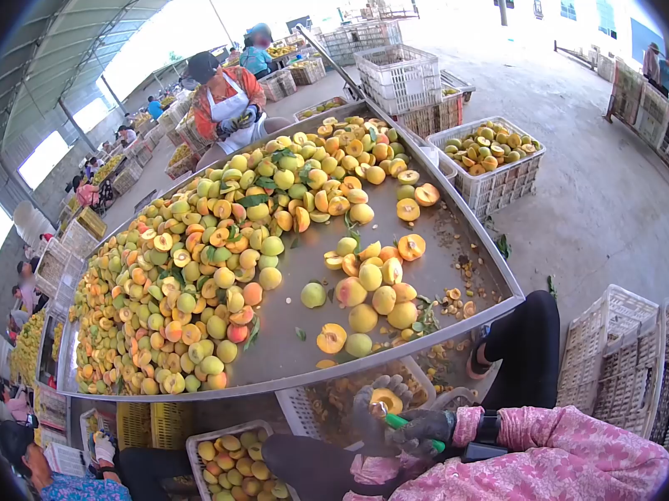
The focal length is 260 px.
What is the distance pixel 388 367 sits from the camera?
0.646 m

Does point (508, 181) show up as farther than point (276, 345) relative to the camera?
Yes

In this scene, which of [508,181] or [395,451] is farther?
[508,181]

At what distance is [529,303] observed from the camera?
421mm

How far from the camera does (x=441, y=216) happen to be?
64.8cm

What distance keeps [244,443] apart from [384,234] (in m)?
0.727

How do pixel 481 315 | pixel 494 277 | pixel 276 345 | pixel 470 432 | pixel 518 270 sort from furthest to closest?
pixel 518 270 > pixel 276 345 > pixel 494 277 > pixel 481 315 > pixel 470 432

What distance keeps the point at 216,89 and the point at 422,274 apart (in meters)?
1.430

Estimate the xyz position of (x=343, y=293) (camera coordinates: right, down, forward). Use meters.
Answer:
(0.020, 0.091, 0.535)

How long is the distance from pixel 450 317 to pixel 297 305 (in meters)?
0.360

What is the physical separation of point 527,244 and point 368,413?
1056 millimetres

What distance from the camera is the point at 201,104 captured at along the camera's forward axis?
1138 mm

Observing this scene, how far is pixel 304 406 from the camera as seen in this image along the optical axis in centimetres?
66.8

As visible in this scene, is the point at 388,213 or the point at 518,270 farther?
the point at 518,270

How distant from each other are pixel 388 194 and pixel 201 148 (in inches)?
67.49

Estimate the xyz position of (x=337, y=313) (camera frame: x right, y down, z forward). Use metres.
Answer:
(0.007, 0.146, 0.582)

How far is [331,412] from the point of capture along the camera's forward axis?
662 millimetres

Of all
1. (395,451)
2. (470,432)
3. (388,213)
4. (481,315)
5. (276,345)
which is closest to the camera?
(470,432)

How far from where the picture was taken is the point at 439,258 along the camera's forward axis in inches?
23.04

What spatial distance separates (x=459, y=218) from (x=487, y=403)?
1.532ft

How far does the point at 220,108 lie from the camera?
1203mm

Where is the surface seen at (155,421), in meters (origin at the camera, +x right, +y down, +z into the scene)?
(-0.673, 0.628, 0.619)

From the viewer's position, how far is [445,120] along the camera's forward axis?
132.8 cm
